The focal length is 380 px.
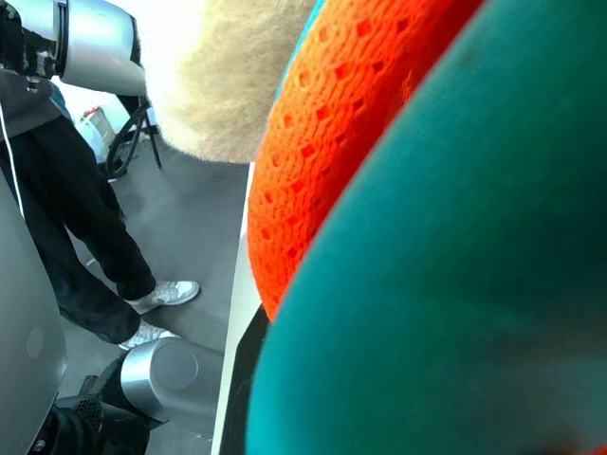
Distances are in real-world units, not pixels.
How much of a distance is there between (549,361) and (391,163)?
0.053 meters

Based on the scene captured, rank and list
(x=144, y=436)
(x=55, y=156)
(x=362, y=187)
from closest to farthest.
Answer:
(x=362, y=187), (x=144, y=436), (x=55, y=156)

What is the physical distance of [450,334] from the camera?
6.2 centimetres

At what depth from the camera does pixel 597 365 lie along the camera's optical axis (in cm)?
7.0

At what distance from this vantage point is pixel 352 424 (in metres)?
0.064

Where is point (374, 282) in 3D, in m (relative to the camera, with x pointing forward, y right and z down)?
(0.057, 0.011, 0.008)

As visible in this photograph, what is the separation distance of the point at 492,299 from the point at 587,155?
0.98 inches

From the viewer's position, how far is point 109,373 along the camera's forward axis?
36.7cm

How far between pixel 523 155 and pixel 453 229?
14mm

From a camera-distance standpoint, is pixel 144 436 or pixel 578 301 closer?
pixel 578 301

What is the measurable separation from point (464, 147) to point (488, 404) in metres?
0.051

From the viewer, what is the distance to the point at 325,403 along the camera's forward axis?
6.2 centimetres

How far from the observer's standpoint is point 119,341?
1002 millimetres

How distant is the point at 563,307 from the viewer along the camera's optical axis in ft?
0.206

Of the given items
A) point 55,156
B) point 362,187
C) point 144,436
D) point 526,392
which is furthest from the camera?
point 55,156

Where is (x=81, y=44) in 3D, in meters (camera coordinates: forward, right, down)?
(0.287, -0.169, -0.143)

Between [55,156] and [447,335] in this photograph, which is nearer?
[447,335]

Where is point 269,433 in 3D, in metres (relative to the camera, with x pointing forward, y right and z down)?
(0.064, -0.005, 0.036)

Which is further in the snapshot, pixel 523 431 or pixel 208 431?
pixel 208 431

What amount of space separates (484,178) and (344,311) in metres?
0.028

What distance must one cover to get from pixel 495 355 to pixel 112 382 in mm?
386

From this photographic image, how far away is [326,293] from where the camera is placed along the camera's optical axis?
0.057 meters

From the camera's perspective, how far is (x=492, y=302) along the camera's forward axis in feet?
0.199
